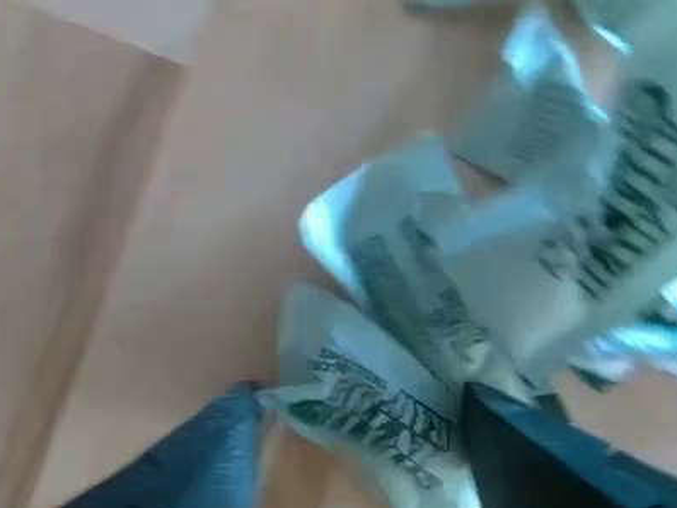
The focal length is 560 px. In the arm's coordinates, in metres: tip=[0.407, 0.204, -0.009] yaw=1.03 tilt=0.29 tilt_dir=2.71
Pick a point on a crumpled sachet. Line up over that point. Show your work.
Crumpled sachet: at (379, 432)
Spot straight below the gripper: (368, 404)
Gap right in the image: about 0.001 m
Gap up in the image: about -0.001 m
Image right, in the arm's axes = (cos(yaw), sin(yaw)) = (cos(1.03), sin(1.03)) = (0.515, 0.857)
Image up, in the arm's axes = (-sin(yaw), cos(yaw)) = (-0.857, 0.515)
Move = gap right * image right + gap up * image up = 0.001 * (0.515, 0.857) + (-0.001) * (-0.857, 0.515) = (0.001, 0.000) m
Target = tip + move = (0.407, 0.204) + (0.001, 0.000) = (0.408, 0.204) m
Distance to move = sqrt(0.001^2 + 0.000^2) = 0.001 m
Lined up to begin with (within 0.02 m)? 0.001 < 0.02, so yes
